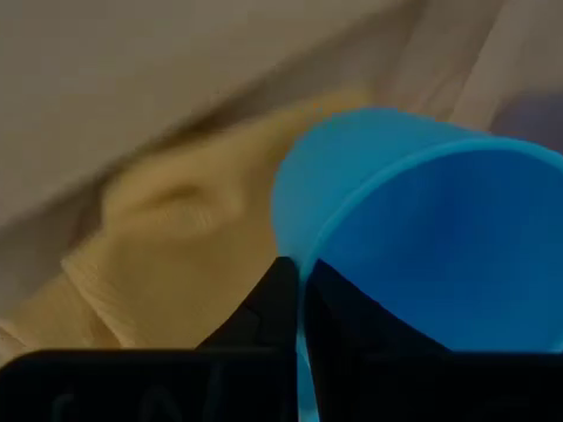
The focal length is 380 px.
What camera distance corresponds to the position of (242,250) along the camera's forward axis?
0.201 m

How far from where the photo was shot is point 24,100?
0.501 feet

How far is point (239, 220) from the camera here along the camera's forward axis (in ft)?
0.629

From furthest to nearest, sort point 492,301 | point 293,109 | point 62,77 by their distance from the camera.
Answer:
point 293,109, point 62,77, point 492,301

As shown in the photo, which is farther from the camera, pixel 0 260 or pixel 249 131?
pixel 0 260

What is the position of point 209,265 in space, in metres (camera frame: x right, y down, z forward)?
(-0.038, 0.029, 0.198)

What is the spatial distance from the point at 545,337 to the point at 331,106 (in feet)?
0.436

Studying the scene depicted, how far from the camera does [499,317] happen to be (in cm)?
12.8

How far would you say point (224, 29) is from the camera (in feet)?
0.533

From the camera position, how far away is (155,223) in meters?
0.176

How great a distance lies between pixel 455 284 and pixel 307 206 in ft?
0.247

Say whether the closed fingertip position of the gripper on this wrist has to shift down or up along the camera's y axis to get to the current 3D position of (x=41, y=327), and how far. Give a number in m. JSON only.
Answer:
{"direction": "down", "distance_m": 0.031}

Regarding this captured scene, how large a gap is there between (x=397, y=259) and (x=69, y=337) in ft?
0.487

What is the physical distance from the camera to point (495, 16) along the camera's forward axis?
235 mm

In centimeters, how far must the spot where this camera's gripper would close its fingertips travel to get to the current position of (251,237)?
9.3

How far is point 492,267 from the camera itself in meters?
0.135

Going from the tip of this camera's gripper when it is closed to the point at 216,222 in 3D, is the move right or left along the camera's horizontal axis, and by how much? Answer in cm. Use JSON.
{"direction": "left", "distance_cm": 3.9}

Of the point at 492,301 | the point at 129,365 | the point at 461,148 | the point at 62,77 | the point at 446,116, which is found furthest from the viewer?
the point at 446,116

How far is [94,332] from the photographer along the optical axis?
6.67 inches

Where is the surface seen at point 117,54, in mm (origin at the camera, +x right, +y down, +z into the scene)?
(-69, -66, 156)

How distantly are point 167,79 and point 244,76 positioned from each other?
33 mm

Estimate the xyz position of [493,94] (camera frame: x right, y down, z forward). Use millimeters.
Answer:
(135, -75, 246)

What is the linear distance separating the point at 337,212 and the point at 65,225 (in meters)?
0.176

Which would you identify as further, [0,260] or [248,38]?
[0,260]

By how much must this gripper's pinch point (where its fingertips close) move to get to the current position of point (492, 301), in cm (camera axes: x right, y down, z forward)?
(6.6, 1.1, 2.2)
